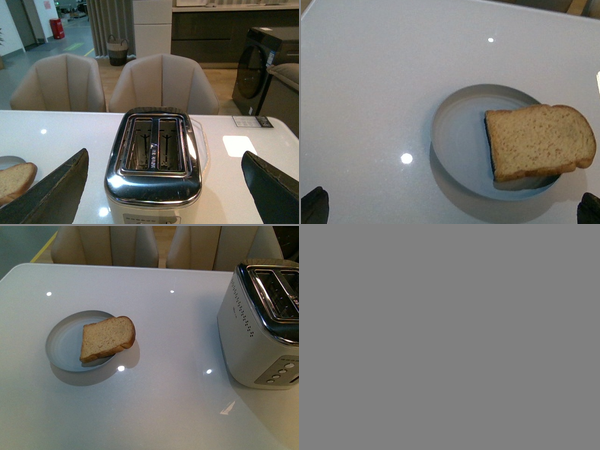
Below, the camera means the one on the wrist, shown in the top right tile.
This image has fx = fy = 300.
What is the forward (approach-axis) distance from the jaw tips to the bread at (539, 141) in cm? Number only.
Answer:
29.1
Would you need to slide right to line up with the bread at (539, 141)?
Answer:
Yes.
